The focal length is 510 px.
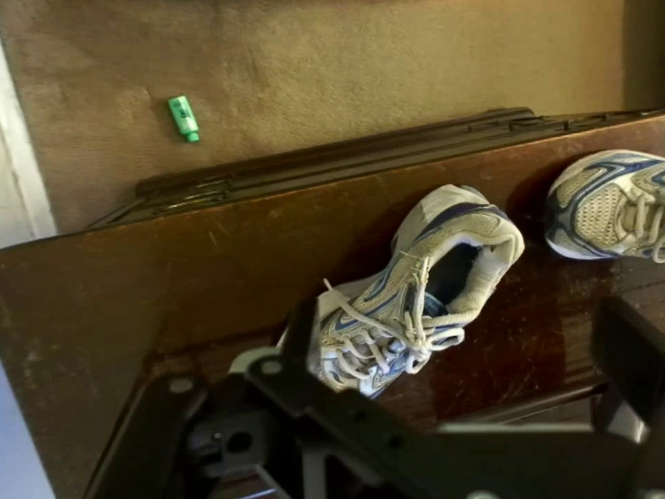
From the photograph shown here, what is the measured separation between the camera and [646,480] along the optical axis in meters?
0.069

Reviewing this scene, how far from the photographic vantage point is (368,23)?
1.195m

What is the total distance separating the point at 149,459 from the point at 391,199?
409 mm

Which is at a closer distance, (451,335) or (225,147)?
(451,335)

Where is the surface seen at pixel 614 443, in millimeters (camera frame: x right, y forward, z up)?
(51, 89, -35)

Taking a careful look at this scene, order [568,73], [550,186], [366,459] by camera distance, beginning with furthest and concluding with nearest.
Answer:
[568,73]
[550,186]
[366,459]

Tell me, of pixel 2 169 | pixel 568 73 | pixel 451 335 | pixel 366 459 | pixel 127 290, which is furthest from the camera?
pixel 568 73

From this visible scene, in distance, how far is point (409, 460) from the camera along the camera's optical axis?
78 millimetres

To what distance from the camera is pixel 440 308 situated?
1.440ft

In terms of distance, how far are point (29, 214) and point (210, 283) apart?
834 millimetres

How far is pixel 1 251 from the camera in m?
0.437

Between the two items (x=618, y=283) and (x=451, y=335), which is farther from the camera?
(x=618, y=283)

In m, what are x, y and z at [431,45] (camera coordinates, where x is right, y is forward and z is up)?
(0.242, 1.233, 0.499)

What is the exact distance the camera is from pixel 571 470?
0.083 metres

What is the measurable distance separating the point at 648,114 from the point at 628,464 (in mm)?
547

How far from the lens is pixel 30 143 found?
1134 mm

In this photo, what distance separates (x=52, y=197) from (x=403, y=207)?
0.970m

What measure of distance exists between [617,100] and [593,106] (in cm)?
7.1

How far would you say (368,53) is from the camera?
120.7 cm

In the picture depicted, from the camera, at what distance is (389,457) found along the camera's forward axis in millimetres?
80

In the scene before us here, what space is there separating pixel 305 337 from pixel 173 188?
104.4 centimetres

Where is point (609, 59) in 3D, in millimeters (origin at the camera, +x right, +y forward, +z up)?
(733, 1308, 502)

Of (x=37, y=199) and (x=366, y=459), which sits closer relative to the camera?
(x=366, y=459)
